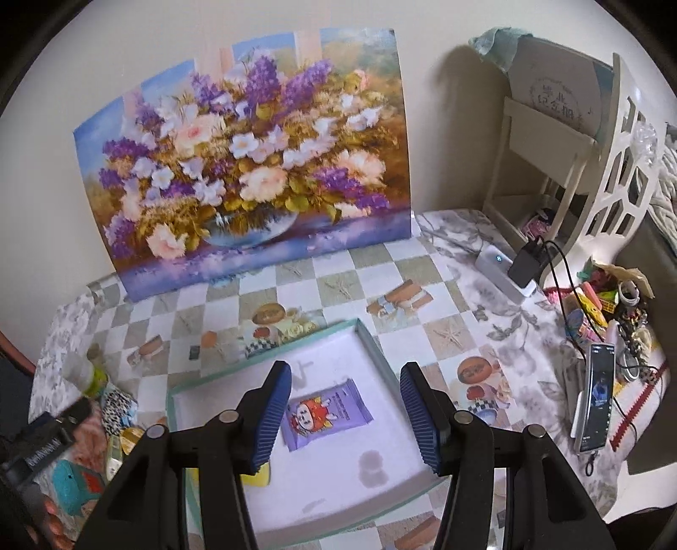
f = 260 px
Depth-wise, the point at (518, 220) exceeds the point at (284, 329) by 0.189 m.
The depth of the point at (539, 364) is 0.301 m.
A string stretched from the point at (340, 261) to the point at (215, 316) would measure 0.232 m.
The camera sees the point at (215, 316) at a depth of 0.391 m.
